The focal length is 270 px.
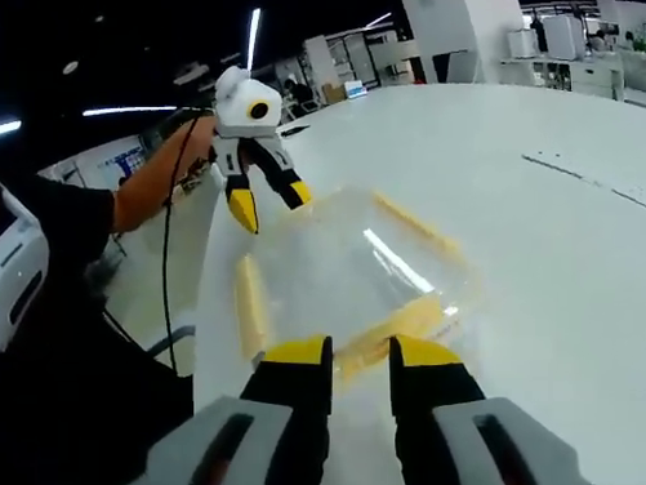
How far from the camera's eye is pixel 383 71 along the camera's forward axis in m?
5.016

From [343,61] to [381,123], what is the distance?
5644 millimetres

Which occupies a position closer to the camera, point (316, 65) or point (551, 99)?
point (551, 99)

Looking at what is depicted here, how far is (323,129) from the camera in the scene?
1.081m

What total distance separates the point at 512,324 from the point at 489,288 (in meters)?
0.046

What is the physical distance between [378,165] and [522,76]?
10.512 feet

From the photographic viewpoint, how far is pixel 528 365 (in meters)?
0.144

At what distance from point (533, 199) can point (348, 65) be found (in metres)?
6.305

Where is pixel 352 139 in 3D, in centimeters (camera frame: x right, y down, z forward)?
(8.4, -30.7, 77.0)

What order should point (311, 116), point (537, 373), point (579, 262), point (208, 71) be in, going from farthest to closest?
point (208, 71)
point (311, 116)
point (579, 262)
point (537, 373)

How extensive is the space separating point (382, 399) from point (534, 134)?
0.560 metres

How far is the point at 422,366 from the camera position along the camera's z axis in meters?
0.080

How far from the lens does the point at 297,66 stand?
5.063 metres

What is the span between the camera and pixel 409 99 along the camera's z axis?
1029mm

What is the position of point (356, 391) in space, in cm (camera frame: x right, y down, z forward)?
(2.3, 12.2, 19.7)

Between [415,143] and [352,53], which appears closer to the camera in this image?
[415,143]

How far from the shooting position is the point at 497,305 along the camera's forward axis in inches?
7.81

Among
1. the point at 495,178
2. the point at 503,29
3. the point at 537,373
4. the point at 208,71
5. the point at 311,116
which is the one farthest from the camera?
the point at 208,71

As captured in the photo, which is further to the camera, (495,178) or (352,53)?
(352,53)

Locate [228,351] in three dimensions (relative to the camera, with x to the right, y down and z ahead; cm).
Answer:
(-11.2, 12.6, 28.5)

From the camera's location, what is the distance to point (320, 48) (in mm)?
4888

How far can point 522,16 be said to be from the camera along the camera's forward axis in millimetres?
1731

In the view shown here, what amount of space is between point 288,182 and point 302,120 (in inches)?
57.32
